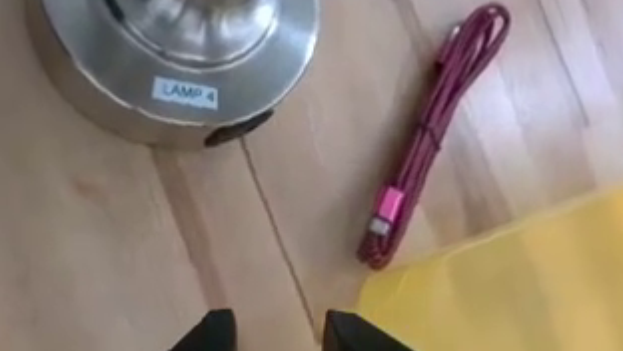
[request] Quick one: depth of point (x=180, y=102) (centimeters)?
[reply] 26.0
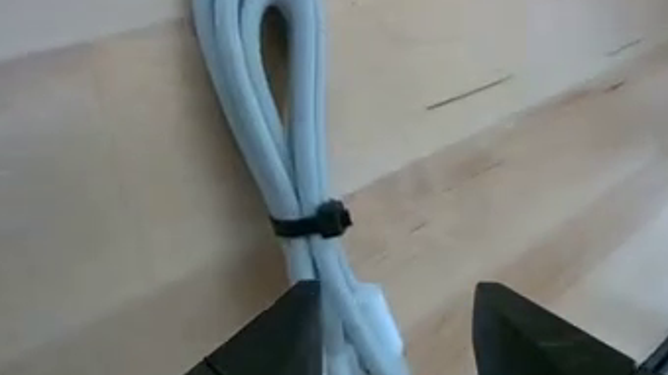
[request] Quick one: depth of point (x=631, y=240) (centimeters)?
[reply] 25.1
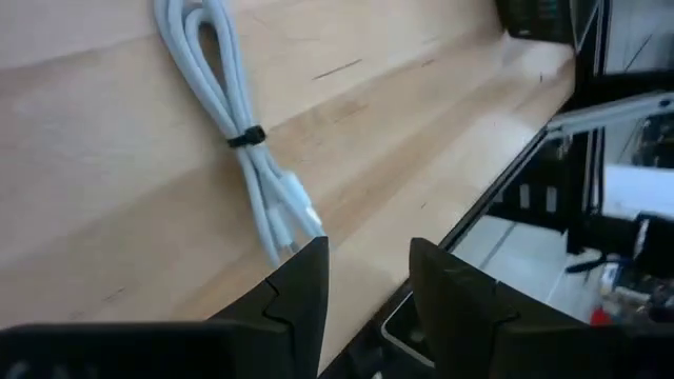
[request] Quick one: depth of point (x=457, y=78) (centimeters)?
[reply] 24.7
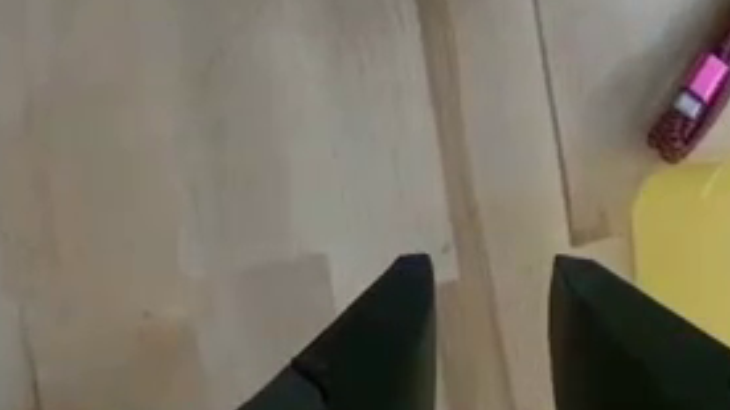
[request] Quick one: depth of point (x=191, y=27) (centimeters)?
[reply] 25.2
